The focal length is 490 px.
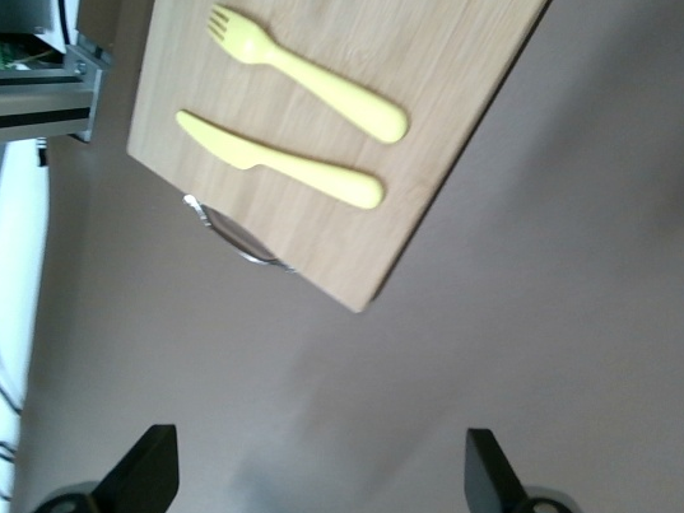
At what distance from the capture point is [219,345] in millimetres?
467

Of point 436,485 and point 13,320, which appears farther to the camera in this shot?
point 13,320

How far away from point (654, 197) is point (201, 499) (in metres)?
0.549

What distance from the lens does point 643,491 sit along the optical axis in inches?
12.99

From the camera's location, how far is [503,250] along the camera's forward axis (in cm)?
31.8

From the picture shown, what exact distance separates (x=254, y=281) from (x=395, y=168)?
0.170 meters

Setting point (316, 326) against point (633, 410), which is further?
point (316, 326)

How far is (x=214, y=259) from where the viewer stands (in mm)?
433

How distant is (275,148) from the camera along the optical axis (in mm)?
350

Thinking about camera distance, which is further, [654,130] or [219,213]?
[219,213]

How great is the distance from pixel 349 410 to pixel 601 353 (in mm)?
209

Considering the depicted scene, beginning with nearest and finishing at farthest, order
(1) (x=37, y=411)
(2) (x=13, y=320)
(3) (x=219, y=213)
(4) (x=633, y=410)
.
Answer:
(4) (x=633, y=410), (3) (x=219, y=213), (2) (x=13, y=320), (1) (x=37, y=411)

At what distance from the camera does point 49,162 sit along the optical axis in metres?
0.485

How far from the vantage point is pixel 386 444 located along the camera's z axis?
418 millimetres

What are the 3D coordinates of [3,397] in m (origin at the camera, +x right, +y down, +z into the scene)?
(-0.483, 0.202, 0.711)

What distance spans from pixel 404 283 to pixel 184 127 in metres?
0.205

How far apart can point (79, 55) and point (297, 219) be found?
23.9 centimetres

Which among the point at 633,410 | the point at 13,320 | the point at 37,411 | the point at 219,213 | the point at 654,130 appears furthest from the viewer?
the point at 37,411

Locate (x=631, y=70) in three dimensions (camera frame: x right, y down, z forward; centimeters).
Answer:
(15.4, -9.9, 25.6)

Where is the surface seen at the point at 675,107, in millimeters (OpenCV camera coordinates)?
(176, -79, 252)

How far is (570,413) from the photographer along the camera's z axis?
33.5cm

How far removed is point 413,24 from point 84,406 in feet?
1.913

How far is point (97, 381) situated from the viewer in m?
0.581
